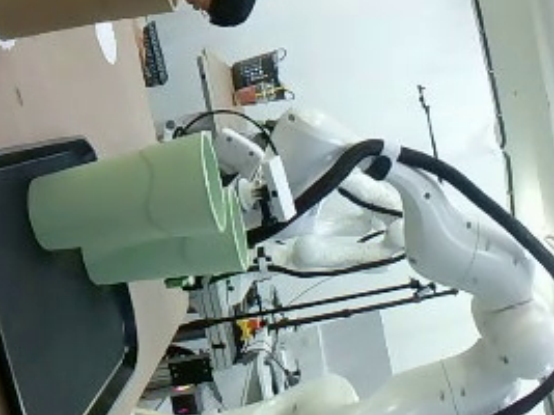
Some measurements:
Query: Depth of the spot at (177,77) from the viewer? (Unit: centimetres)
Result: approx. 343 centimeters
Query: closest to cam between the spot at (521,175) and the spot at (453,117)?
Result: the spot at (453,117)
Query: Straight-line distance, the spot at (465,42) to the spot at (453,117)? (Unit: centimetres)
Result: approx. 39 centimeters
Query: The spot at (169,318) — depth? (Unit: centimetres)
Result: approx. 106 centimeters
Query: Which is closest to the camera between the spot at (389,401) and the spot at (204,360)?
Result: the spot at (389,401)
Query: What's the depth to the spot at (465,42)? (Unit: centimetres)
Result: approx. 373 centimeters
